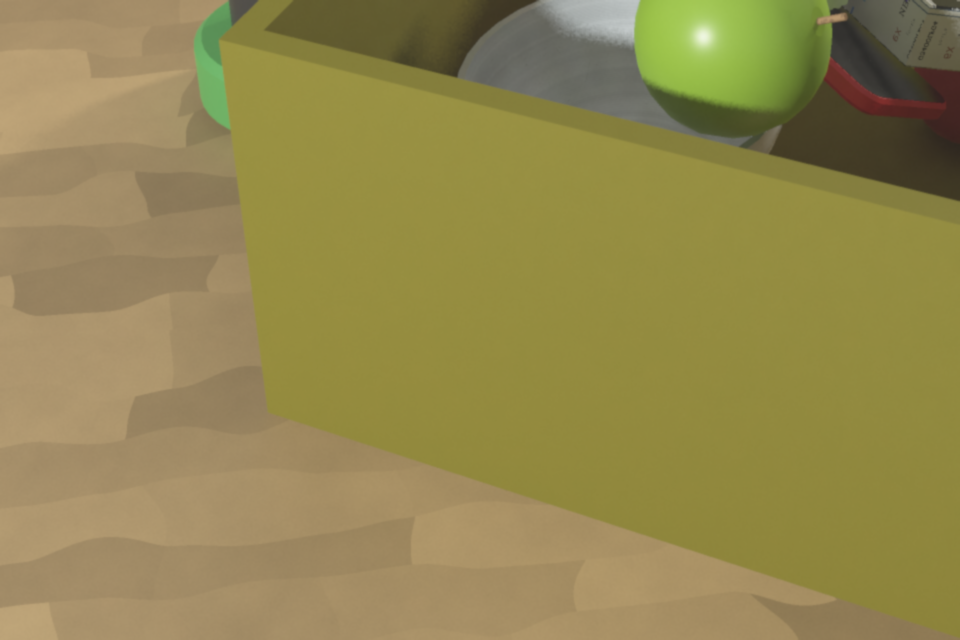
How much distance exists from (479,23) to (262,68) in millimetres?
199

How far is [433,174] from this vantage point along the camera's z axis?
546mm

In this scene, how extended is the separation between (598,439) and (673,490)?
1.24 inches

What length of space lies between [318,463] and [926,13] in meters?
0.289

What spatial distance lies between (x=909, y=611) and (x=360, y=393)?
0.210 m

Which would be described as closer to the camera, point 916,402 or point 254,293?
point 916,402

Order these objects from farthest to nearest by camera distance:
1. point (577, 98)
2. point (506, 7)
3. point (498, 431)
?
point (506, 7) > point (577, 98) > point (498, 431)

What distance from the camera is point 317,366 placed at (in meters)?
0.631

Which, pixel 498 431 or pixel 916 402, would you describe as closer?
pixel 916 402

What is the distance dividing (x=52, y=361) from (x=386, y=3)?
0.199 metres

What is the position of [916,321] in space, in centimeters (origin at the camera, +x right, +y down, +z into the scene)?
(12.9, 0.0, 50.1)

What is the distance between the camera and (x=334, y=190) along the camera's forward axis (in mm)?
569

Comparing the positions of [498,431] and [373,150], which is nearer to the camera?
[373,150]

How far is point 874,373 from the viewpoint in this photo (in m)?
0.520

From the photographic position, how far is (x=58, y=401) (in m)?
0.667

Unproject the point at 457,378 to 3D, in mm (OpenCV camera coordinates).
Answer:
(-8, 21, 602)

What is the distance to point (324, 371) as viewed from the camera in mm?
631

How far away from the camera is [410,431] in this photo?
632mm

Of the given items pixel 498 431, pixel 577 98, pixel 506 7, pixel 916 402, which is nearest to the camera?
pixel 916 402

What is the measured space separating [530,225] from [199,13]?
1.299ft

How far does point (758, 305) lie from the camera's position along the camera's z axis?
0.523 meters

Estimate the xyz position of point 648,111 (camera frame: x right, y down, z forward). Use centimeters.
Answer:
(6.9, -8.6, 69.7)

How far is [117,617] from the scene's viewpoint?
0.588 meters
